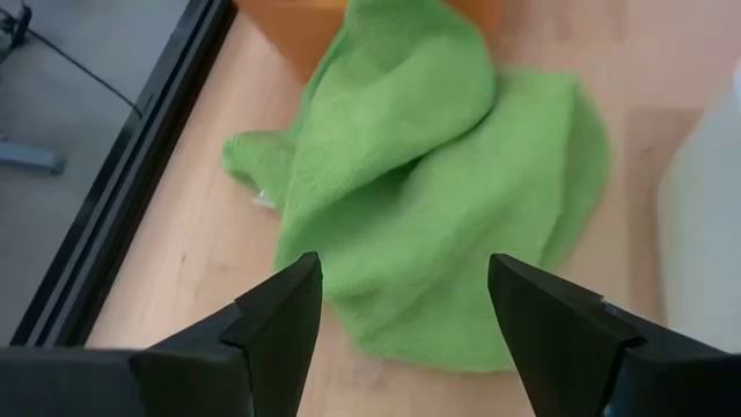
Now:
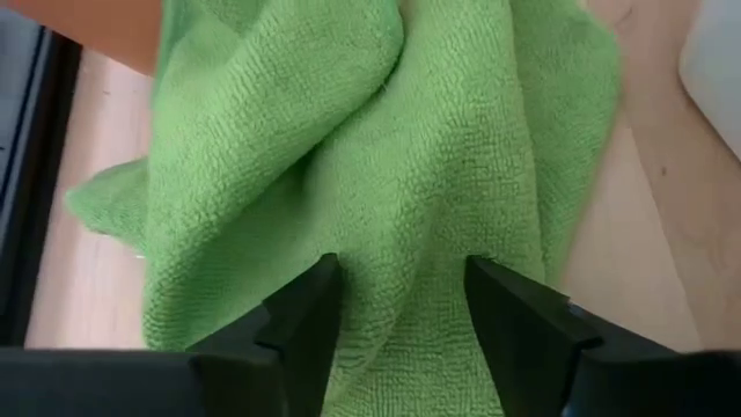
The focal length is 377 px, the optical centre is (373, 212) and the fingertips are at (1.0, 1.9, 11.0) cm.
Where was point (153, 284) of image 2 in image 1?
[287, 224]
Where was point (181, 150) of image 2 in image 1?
[328, 137]
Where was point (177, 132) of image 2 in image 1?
[327, 125]
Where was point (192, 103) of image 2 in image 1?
[340, 108]
